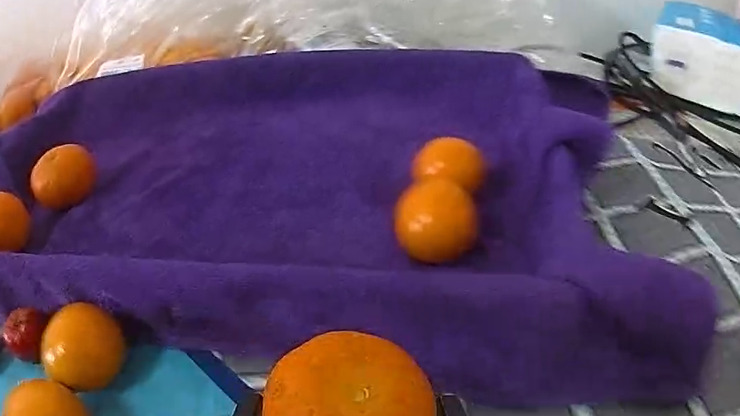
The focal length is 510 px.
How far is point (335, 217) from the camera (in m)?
0.227
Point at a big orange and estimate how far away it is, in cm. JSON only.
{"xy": [350, 404], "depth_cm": 9.8}
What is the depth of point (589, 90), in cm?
27.5
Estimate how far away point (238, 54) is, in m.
0.356
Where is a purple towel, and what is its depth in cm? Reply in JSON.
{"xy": [236, 218], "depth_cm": 23.8}
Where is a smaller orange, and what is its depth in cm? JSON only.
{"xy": [433, 214], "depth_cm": 19.0}
